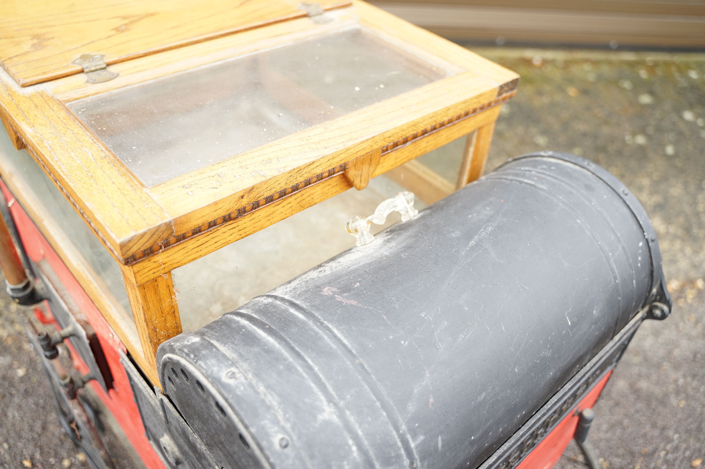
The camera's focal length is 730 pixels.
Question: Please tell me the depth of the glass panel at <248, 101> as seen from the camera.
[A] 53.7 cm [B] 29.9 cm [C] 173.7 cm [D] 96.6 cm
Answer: D

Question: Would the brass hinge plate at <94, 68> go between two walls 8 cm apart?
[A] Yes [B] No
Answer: A

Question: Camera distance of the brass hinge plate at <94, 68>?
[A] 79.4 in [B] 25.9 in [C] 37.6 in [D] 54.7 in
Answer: C

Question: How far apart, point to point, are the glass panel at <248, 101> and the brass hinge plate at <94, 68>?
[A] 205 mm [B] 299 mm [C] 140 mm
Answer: A

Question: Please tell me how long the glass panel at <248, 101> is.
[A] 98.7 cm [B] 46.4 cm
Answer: B

